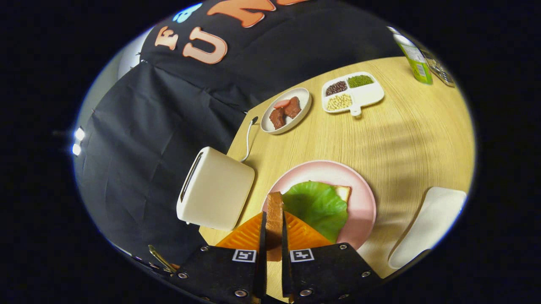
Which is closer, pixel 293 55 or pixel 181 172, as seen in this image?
pixel 293 55

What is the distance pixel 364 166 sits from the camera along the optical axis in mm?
184

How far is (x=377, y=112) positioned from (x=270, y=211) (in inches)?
10.61

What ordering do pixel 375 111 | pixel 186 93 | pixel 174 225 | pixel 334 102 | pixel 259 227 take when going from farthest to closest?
pixel 186 93, pixel 174 225, pixel 334 102, pixel 375 111, pixel 259 227

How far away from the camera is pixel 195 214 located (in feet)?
0.817

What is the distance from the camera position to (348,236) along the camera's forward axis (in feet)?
0.448

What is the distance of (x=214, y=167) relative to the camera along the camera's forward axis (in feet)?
0.946

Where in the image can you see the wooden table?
[401,139]

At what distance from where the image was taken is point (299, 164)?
241mm

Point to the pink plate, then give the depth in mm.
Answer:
(363, 198), 149 mm

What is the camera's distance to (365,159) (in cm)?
18.8

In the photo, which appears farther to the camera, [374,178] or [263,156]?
[263,156]

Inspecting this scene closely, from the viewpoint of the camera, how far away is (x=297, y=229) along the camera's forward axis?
102 millimetres

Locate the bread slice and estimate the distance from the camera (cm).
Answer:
(274, 211), 12.0 cm

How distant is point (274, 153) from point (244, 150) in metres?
0.194

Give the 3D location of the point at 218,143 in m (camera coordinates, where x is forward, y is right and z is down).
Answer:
(1.034, -0.443, -0.131)

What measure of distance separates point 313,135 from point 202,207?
31.3 centimetres

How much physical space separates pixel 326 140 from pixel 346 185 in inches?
4.91

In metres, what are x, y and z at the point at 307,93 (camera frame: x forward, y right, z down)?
(0.380, 0.103, -0.231)

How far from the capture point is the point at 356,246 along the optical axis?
0.378 feet
